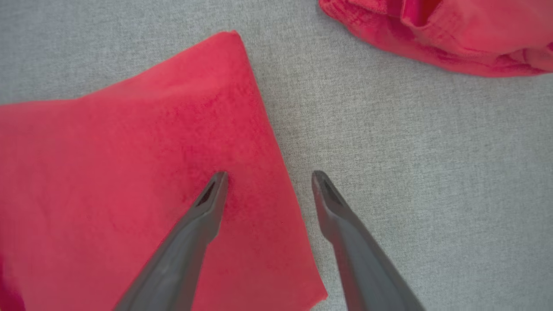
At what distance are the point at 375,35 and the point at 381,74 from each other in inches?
0.89

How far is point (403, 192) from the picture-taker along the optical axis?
127 millimetres

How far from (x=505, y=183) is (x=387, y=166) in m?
0.08

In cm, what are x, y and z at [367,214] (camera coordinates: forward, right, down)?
(12.7, 5.4, 3.5)

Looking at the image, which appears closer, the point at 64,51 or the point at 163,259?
the point at 163,259

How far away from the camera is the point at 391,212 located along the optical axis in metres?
0.13

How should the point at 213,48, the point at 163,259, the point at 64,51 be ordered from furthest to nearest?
the point at 64,51 > the point at 213,48 > the point at 163,259

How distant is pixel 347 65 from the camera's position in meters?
0.13

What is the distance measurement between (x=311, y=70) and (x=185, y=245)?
11.3 cm

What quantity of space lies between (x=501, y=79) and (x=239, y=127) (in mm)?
168

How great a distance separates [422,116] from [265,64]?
3.97 inches

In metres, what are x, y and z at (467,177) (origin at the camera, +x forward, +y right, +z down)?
(0.128, 0.118, 0.013)

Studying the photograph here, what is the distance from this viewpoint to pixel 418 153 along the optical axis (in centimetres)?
12.7

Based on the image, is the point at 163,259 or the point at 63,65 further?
the point at 63,65

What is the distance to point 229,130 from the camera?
10.8cm

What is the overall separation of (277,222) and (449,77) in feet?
0.45

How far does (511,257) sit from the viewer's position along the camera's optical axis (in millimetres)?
129

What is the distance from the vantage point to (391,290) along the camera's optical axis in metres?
0.06

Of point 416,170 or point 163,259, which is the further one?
point 416,170

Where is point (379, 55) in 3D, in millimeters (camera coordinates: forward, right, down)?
(129, 64, -62)

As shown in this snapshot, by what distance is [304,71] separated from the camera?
0.424ft

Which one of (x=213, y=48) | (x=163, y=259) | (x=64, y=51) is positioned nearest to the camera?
(x=163, y=259)

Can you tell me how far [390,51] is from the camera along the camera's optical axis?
0.407ft
